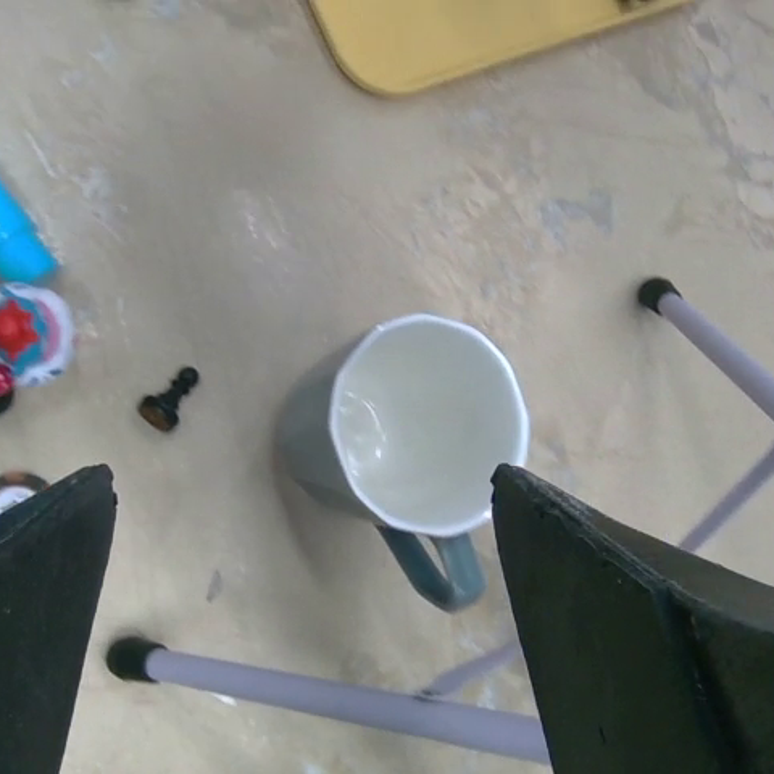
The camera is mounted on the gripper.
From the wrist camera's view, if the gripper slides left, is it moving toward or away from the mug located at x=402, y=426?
Away from
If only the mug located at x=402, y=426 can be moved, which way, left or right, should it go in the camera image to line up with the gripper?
Left
